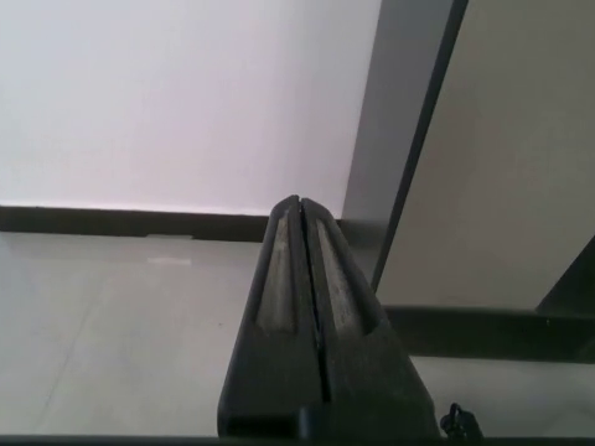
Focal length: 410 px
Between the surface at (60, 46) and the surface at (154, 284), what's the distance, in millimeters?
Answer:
About 375 mm
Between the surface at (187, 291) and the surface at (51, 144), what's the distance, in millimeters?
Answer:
About 319 mm
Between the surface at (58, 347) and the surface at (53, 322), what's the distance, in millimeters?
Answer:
About 48 mm
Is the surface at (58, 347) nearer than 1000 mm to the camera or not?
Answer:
Yes
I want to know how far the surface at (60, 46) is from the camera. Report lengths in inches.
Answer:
About 20.1 in
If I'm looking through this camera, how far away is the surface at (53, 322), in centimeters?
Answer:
About 59.4 cm
